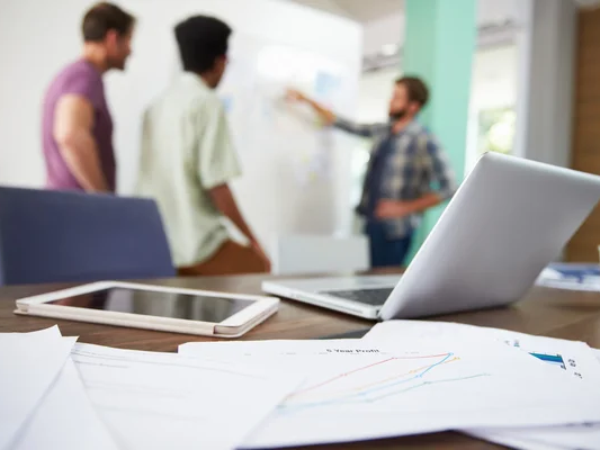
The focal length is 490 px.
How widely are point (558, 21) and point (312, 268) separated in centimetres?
364

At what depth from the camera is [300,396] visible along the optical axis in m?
0.34

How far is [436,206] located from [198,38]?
1733 millimetres

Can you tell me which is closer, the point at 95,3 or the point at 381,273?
the point at 381,273

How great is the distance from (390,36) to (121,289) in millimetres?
4344

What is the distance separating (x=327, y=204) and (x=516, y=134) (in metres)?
2.11

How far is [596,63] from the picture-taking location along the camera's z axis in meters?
4.29

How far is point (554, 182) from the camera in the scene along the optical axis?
2.18 ft

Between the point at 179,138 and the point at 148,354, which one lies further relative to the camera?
the point at 179,138

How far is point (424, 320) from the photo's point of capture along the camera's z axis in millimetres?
696

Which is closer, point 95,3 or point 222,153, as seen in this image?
point 95,3

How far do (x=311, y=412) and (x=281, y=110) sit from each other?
2648 mm

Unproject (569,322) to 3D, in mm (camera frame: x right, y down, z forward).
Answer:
(412, 149, 745)

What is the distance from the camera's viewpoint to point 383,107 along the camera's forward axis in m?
7.18

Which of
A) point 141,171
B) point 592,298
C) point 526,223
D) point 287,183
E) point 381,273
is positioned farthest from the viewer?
point 287,183

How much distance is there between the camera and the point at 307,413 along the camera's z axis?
0.31m

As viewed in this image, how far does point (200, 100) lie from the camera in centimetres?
244

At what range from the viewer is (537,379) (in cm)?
39

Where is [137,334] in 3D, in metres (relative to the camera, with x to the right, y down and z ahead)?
(-0.17, 0.12, 0.54)

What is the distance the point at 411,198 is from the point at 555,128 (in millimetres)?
1933

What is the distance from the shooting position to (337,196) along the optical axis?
3213mm

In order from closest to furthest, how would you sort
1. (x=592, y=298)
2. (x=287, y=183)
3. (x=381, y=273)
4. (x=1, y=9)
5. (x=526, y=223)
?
(x=526, y=223) → (x=592, y=298) → (x=381, y=273) → (x=1, y=9) → (x=287, y=183)

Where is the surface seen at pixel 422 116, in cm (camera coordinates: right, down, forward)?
(81, -72, 325)
